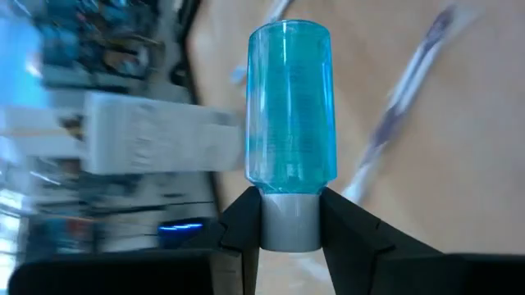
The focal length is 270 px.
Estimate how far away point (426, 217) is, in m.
0.206
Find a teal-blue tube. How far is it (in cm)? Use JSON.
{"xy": [290, 121], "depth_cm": 9.6}
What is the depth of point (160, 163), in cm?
35.8
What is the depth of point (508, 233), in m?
0.166
